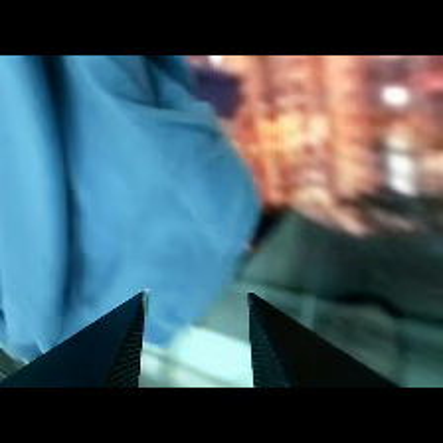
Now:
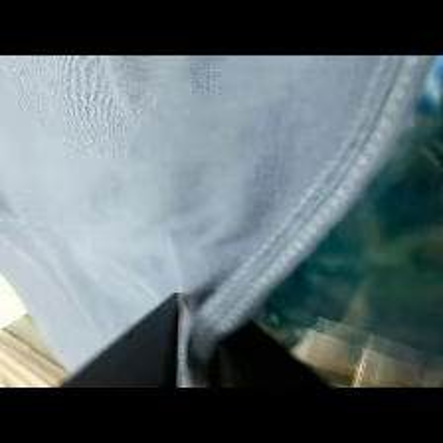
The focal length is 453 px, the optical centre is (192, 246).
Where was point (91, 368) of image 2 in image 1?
on the gripper
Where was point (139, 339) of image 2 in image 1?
on the gripper
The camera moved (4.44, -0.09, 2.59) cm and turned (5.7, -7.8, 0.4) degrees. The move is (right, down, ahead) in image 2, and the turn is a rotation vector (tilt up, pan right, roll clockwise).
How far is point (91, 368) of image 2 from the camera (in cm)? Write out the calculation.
Match in image 1: it moves with the camera, so can't triangulate
Estimated depth ~ 13.0 cm
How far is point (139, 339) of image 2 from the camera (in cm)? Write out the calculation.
Match in image 1: it moves with the camera, so can't triangulate
Estimated depth ~ 15.0 cm
